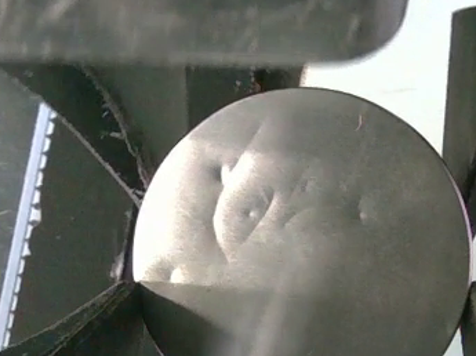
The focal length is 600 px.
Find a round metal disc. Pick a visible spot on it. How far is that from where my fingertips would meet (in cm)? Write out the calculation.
Where the fingertips would meet: pixel (301, 293), depth ≈ 14.9 cm
Round metal disc: pixel (301, 240), depth ≈ 13.9 cm
Forward = object depth - fingertip depth = 13.9 - 14.9 = -1.0 cm
Right of the fingertips ≈ 0.0 cm
Down from the fingertips ≈ -1.3 cm
Total distance = √(forward² + right² + down²) = √((-1.0)² + 0.0² + (-1.3)²) = 1.6 cm
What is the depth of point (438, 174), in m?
0.138
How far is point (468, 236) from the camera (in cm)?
13.6
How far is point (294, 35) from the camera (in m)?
0.045
